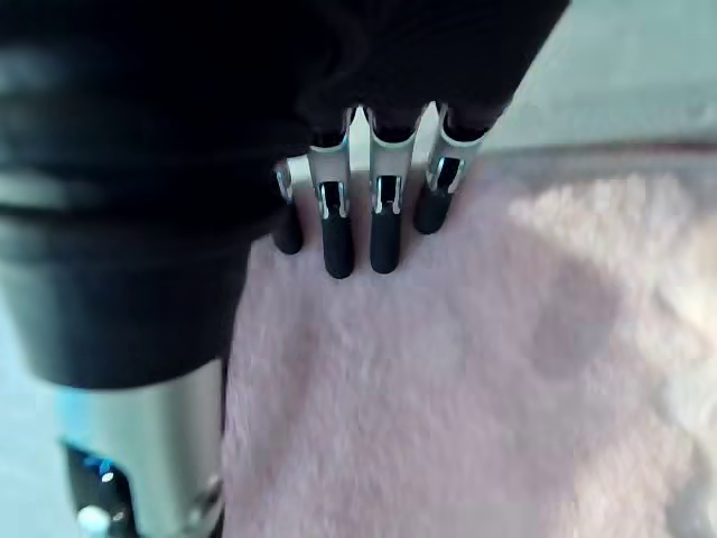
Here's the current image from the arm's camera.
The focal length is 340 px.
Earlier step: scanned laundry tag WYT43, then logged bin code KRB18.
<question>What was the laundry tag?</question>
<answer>WYT43</answer>
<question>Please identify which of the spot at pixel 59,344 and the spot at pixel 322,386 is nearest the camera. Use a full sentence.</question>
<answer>In the depth comparison of the spot at pixel 59,344 and the spot at pixel 322,386, the closer one is the spot at pixel 59,344.</answer>
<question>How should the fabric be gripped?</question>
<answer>Pinch it gently between the fingertips</answer>
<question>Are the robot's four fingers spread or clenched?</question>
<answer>The four fingers are extended and slightly spread.</answer>
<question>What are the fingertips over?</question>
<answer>Soft, fuzzy pink fabric</answer>
